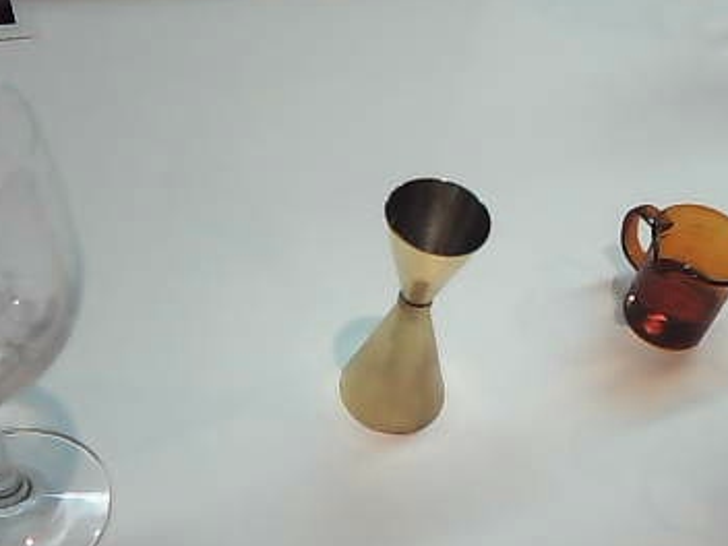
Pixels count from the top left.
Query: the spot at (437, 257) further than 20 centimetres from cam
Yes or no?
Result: yes
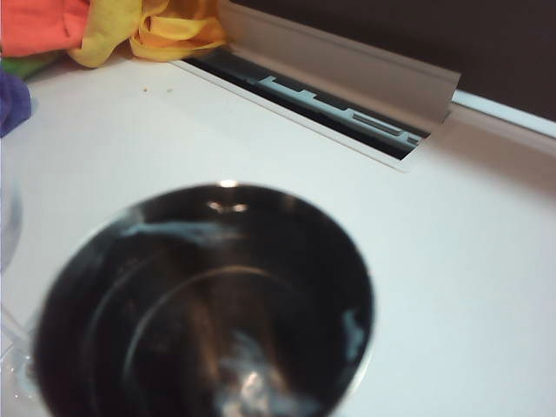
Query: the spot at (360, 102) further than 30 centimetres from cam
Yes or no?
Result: yes
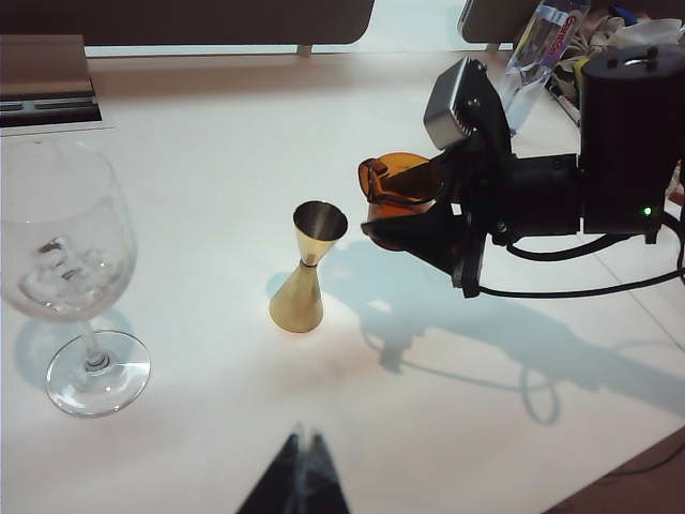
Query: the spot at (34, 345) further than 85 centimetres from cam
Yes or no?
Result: no
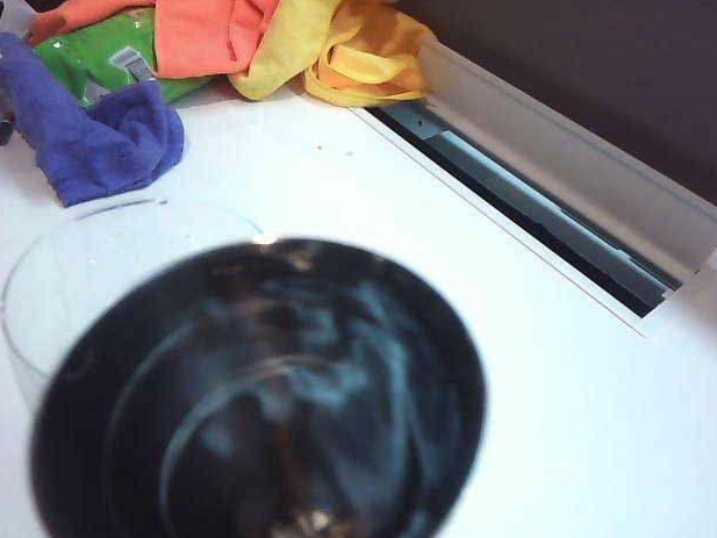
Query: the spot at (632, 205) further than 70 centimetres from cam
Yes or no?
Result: no
